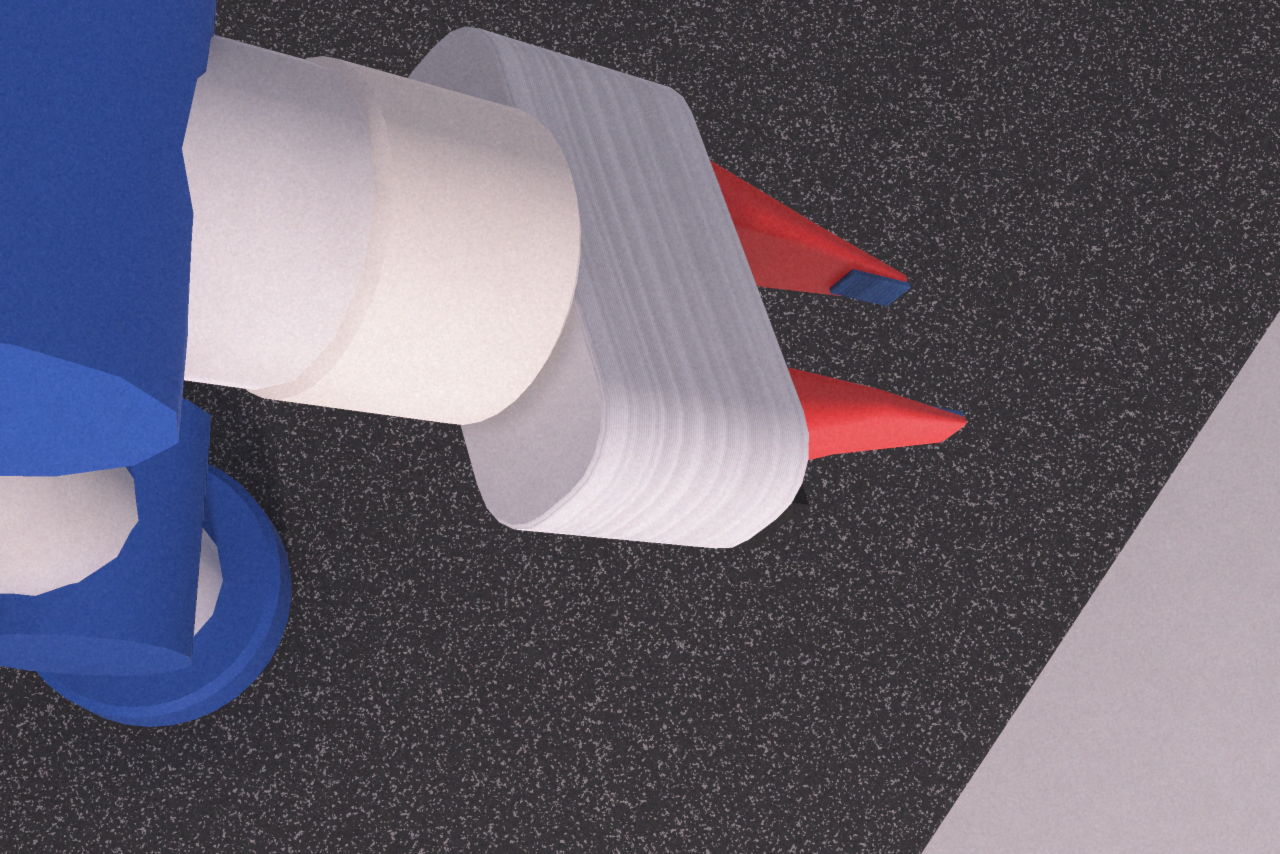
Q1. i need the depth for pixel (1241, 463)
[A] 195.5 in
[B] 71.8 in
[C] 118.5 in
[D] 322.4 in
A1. [B]

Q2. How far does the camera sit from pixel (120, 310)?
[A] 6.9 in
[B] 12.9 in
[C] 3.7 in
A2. [B]

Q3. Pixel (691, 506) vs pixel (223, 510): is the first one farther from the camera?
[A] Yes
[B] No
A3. [B]

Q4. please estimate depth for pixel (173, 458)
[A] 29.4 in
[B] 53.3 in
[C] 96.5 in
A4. [A]

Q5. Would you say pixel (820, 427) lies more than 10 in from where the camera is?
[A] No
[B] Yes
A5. [B]

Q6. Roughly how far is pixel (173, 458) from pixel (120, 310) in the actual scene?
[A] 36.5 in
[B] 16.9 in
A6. [B]

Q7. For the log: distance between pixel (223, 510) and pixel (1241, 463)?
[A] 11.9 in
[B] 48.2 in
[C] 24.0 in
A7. [B]

